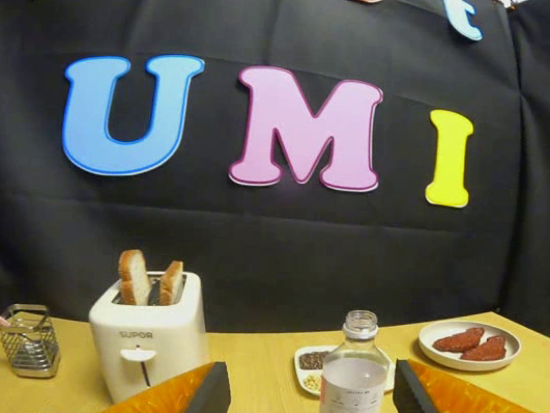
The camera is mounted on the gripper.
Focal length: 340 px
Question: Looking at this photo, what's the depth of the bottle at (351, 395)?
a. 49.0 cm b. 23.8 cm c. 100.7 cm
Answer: b

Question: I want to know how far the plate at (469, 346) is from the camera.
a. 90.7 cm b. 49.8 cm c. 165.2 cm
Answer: b

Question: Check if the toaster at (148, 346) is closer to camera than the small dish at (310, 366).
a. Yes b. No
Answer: a

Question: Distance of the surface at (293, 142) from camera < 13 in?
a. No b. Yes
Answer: a

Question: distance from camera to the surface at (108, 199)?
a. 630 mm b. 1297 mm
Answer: a

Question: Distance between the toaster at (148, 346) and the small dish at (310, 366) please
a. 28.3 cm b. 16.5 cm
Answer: a

